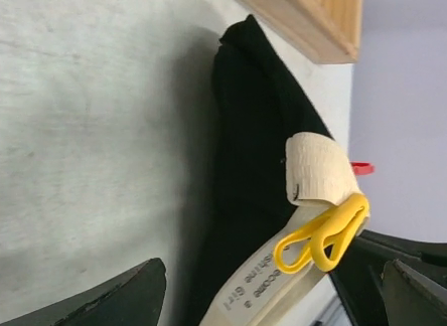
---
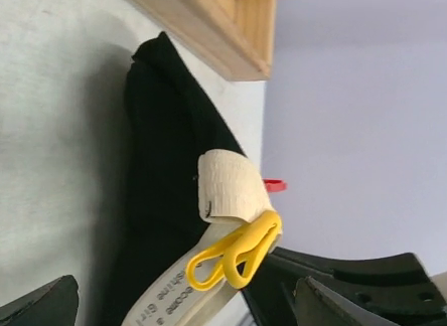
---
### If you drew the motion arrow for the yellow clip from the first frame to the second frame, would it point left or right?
left

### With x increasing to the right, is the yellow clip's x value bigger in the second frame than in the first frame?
no

